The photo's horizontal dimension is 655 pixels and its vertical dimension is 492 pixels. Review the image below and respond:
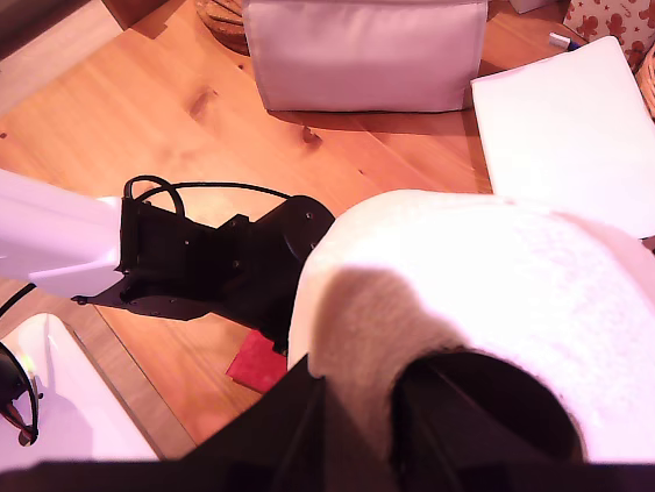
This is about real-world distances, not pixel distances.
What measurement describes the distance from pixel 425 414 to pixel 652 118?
19.68 inches

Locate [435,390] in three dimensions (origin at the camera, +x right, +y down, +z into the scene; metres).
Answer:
(0.021, 0.027, 0.099)

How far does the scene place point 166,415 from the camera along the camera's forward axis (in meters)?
0.526

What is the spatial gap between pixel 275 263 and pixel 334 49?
0.343 metres

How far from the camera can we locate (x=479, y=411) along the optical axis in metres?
0.093

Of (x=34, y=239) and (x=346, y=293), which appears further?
(x=34, y=239)

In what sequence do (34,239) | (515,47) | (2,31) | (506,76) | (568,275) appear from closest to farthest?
(568,275) → (34,239) → (506,76) → (515,47) → (2,31)

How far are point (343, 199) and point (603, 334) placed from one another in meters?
0.531

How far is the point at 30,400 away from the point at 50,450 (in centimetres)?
5.4

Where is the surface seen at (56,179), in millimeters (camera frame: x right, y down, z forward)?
(-344, -84, 690)

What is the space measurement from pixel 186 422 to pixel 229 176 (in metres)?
0.290

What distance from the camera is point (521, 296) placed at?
0.087 meters

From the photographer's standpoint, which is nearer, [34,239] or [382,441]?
[382,441]

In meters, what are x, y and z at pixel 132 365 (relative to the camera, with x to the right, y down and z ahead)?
(-0.200, 0.123, 0.553)

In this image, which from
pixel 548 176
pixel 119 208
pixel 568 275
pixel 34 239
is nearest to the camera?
pixel 568 275

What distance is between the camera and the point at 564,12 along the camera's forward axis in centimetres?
67.8

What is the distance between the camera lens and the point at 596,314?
0.283 feet

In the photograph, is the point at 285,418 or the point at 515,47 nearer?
the point at 285,418

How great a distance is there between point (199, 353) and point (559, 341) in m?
0.500

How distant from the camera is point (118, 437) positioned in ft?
1.700

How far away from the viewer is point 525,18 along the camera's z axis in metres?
0.683

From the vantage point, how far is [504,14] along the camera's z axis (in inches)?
27.22

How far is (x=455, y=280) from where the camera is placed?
89 mm
